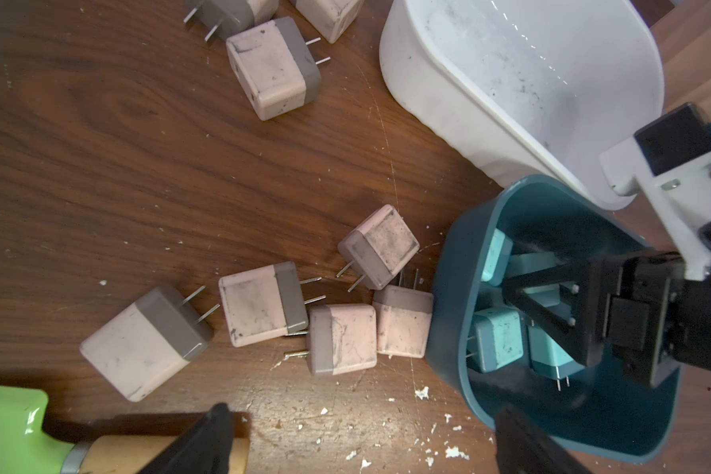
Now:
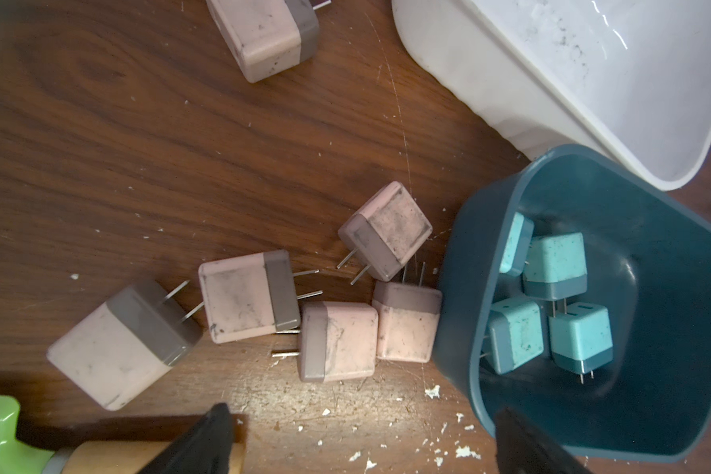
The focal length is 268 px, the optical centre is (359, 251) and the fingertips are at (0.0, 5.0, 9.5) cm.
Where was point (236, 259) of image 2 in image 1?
[251, 271]
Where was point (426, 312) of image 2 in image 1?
[420, 311]
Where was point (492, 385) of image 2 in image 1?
[478, 386]
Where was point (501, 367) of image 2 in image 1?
[486, 366]
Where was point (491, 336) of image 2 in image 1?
[477, 336]
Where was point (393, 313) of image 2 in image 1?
[391, 312]
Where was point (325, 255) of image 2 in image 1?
[324, 266]
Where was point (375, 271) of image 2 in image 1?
[369, 280]
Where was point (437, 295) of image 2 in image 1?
[430, 297]
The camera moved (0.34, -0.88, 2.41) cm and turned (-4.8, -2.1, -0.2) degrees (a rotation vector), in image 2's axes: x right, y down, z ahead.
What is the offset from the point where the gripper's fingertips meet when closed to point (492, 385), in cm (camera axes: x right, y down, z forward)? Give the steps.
Match in image 1: (478, 386)
Lens distortion: small
Without the rotation = (478, 386) rotated by (4.8, 2.1, 0.2) degrees = (485, 361)
Parallax in y = 361 - 385 = -24 px
Pixels from centre = 361 - 251 = 110 px
Depth = (focal length * move down - pixels from centre * move ahead) / parallax = (268 * (-0.88) - 110 * 2.41) / (-24) = (-235.84 - 265.1) / (-24) = -500.94 / (-24) = 20.9 cm
Right of the camera: about 10.4 cm
Down from the camera: about 9.8 cm
From the fingertips = (right, down, depth) - fingertips = (10.4, 9.8, 20.9) - (0.0, 5.0, 9.5) = (10.4, 4.8, 11.4) cm
Would the fingertips close on that exact spot? no
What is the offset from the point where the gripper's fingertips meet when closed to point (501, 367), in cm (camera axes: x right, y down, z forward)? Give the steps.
Match in image 1: (486, 366)
Lens distortion: small
Without the rotation = (486, 366) rotated by (4.8, 2.1, 0.2) degrees = (494, 343)
Parallax in y = 343 - 367 = -24 px
Pixels from centre = 343 - 251 = 92 px
Depth = (focal length * move down - pixels from centre * move ahead) / parallax = (268 * (-0.88) - 92 * 2.41) / (-24) = (-235.84 - 221.72) / (-24) = -457.56 / (-24) = 19.1 cm
Right of the camera: about 10.1 cm
Down from the camera: about 7.7 cm
From the fingertips = (right, down, depth) - fingertips = (10.1, 7.7, 19.1) - (0.0, 5.0, 9.5) = (10.1, 2.7, 9.6) cm
Would the fingertips close on that exact spot? no
